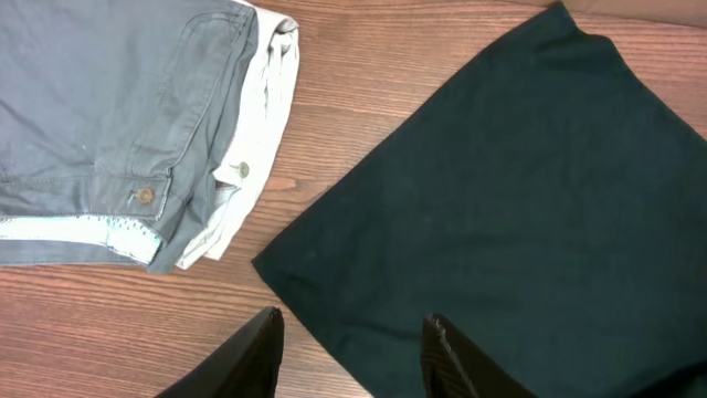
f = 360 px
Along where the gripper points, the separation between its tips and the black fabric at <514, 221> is 11 inches.
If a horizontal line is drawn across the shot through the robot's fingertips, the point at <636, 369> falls below it.
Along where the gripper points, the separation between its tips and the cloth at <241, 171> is 11 inches.
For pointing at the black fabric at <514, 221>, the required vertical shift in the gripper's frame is down.
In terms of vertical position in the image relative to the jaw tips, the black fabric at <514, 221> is further up.
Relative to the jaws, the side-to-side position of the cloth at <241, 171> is 5 inches left.
